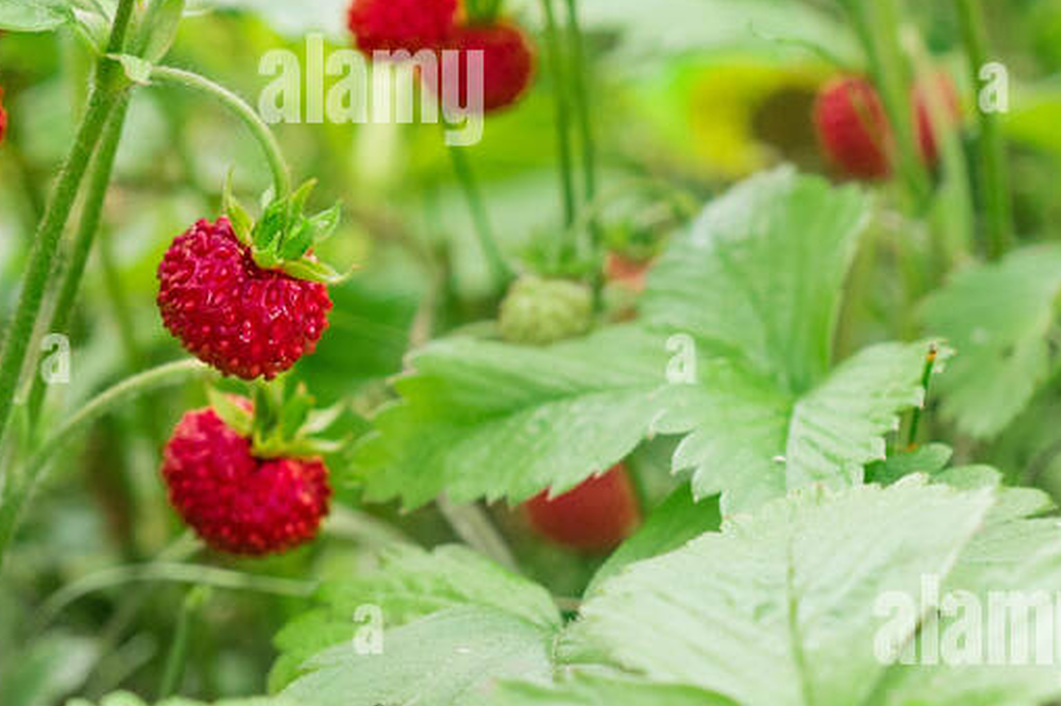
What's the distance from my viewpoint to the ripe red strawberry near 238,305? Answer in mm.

Approx. 252 millimetres

